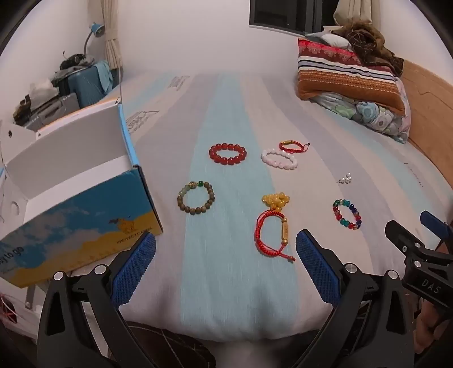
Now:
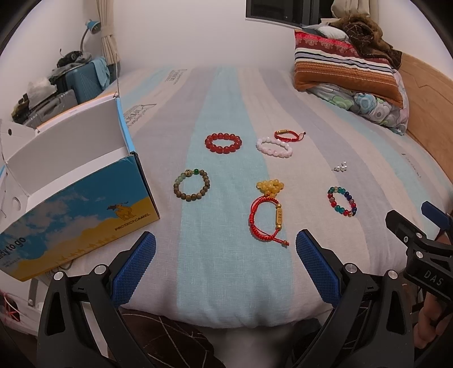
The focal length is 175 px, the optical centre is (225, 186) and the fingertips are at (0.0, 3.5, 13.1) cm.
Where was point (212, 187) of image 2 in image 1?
[217, 200]
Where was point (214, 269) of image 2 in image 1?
[218, 286]
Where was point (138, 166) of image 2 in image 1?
[142, 180]
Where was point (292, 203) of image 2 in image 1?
[298, 216]
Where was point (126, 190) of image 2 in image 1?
[128, 205]
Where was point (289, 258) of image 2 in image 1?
[295, 274]
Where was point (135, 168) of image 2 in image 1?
[139, 182]
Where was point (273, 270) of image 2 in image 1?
[278, 286]
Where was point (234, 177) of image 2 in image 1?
[239, 190]
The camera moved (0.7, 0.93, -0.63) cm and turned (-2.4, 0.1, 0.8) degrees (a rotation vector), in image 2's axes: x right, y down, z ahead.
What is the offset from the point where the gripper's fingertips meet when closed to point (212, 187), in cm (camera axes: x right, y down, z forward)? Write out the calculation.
In image 1: (217, 200)
Lens distortion: small
With the camera's turn undone = (217, 200) rotated by (2.4, -0.1, -0.8) degrees = (217, 193)
Disparity in y = 193 - 187 = 6 px, too small to triangulate
Depth by eye ≈ 27.4 cm
Right of the camera = (x - centre x) × depth / focal length = (212 - 225) × 27.4 / 175 = -2.0 cm
Down from the camera = (y - centre y) × depth / focal length = (187 - 186) × 27.4 / 175 = 0.2 cm
From the fingertips = (right, down, depth) - fingertips = (-2.0, 0.2, 27.4) - (0.0, 3.5, 13.1) = (-2.0, -3.3, 14.3) cm
Between the fingers? no
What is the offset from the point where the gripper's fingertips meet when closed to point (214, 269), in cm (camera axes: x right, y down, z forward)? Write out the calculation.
In image 1: (218, 286)
Lens distortion: too large to triangulate
Depth by eye ≈ 19.1 cm
Right of the camera ≈ -1.3 cm
Down from the camera ≈ 9.9 cm
From the fingertips = (right, down, depth) - fingertips = (-1.3, 9.9, 19.1) - (0.0, 3.5, 13.1) = (-1.3, 6.4, 6.0) cm
Between the fingers? no
